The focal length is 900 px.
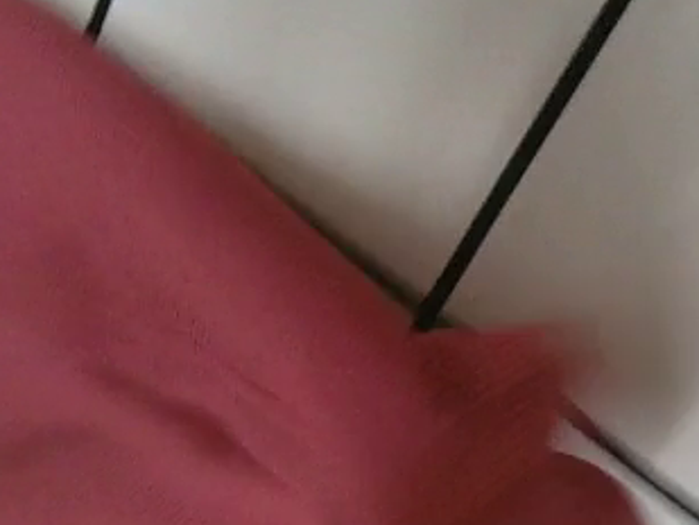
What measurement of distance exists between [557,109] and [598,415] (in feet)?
0.192

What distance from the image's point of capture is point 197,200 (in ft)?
0.658

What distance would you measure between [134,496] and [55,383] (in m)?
0.035

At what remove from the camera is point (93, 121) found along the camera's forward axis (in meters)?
0.213

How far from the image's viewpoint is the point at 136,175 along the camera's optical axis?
8.27 inches

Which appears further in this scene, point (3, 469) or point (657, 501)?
point (3, 469)

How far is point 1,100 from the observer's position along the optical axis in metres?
0.228

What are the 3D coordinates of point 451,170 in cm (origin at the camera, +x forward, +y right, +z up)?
(17.6, 2.0, 1.8)

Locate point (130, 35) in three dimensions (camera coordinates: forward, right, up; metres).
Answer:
(0.207, -0.047, 0.049)

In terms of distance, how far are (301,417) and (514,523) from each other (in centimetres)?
5.1

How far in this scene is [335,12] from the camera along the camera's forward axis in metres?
0.183

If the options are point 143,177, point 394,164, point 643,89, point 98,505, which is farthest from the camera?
point 98,505

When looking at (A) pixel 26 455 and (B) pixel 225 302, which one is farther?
(A) pixel 26 455

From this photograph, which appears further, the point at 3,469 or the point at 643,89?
the point at 3,469

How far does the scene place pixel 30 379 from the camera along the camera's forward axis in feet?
0.781

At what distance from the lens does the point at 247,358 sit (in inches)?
7.60

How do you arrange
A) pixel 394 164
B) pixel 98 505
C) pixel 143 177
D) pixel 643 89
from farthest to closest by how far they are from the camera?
pixel 98 505, pixel 143 177, pixel 394 164, pixel 643 89

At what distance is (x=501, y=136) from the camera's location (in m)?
0.170

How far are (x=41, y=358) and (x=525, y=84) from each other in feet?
0.466

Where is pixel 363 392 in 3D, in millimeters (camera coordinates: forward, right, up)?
(174, 3, -26)

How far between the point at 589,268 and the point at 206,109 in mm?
89

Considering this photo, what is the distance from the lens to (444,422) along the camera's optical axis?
0.167 metres

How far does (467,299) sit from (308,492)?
0.053 metres
